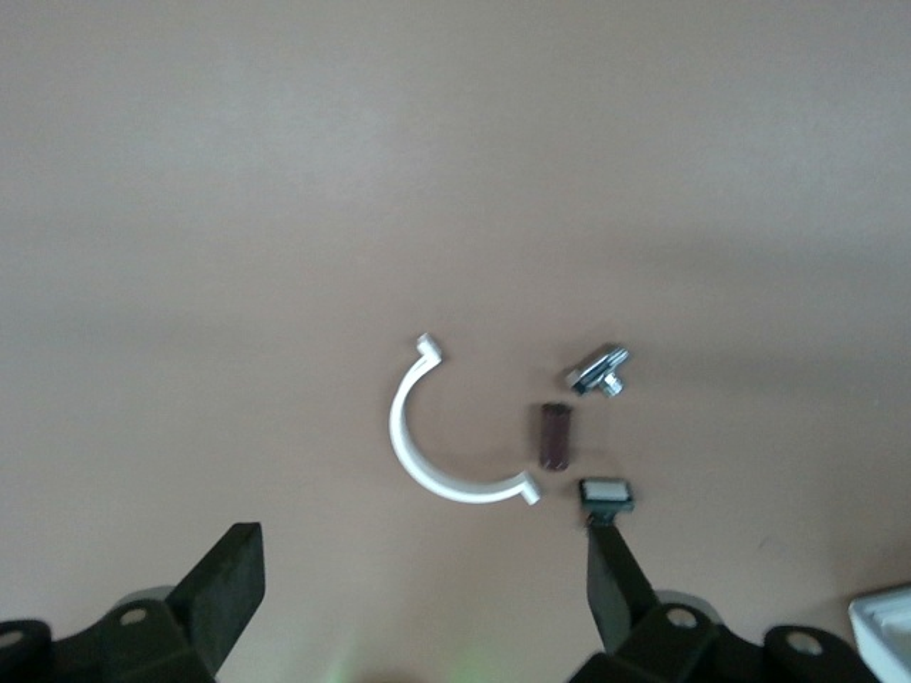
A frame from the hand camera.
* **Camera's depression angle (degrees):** 73 deg
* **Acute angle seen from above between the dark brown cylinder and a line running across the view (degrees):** 89 deg
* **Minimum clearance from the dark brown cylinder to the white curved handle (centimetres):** 1.8 cm
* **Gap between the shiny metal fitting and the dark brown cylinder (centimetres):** 1.7 cm
